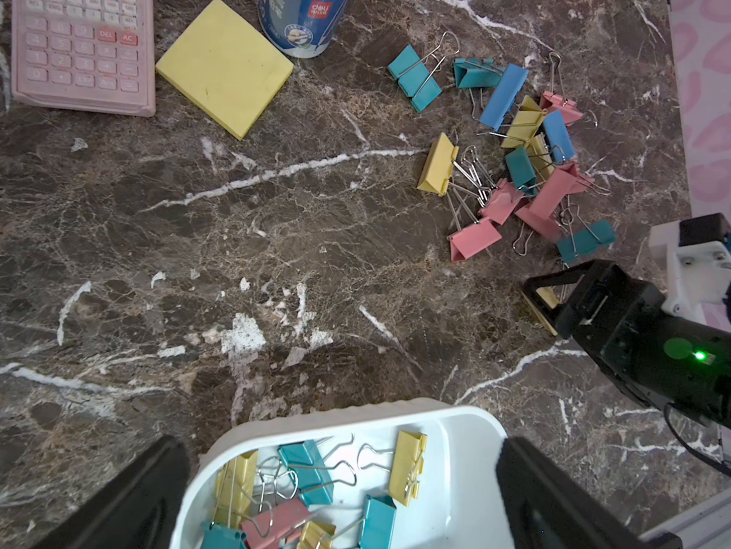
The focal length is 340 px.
The left-right offset of the pencil tube at pixel (309, 9) with respect to the end effector is 2.3 cm left.
Depth-wise, along the approach, the pencil tube at pixel (309, 9) lies in front of the fingers by 23.5 cm.
As shown by the wrist cam, the gripper reaches the pink calculator at pixel (84, 35) in aim by moving up.
In the wrist camera image, the vertical offset of the pencil tube at pixel (309, 9) from the gripper's pointing line is 13.1 cm up.
To reach the pink calculator at pixel (84, 35), the hand has to go left.
